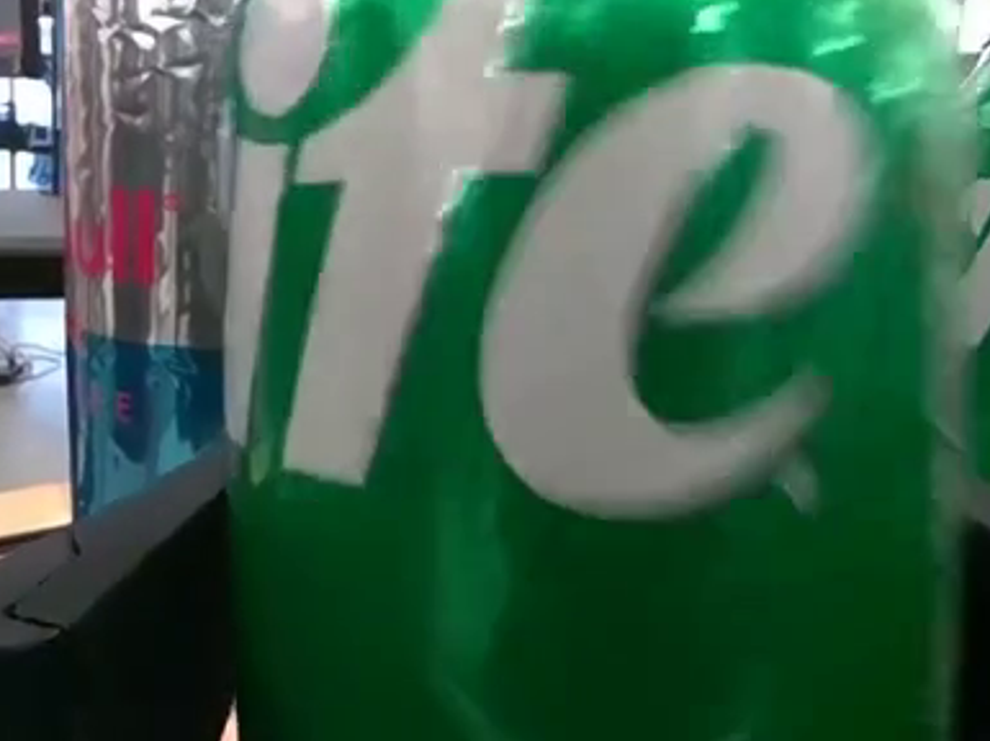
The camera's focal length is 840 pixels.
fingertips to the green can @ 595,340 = 5.0 centimetres.
